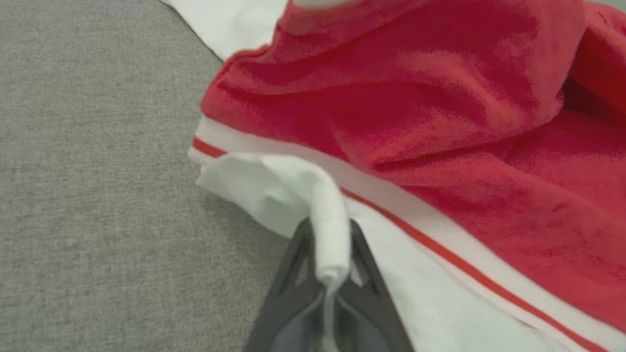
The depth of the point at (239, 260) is 142 mm.
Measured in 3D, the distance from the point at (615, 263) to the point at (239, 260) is 133 mm.
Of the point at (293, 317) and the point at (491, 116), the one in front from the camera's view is the point at (293, 317).
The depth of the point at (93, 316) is 123 mm.
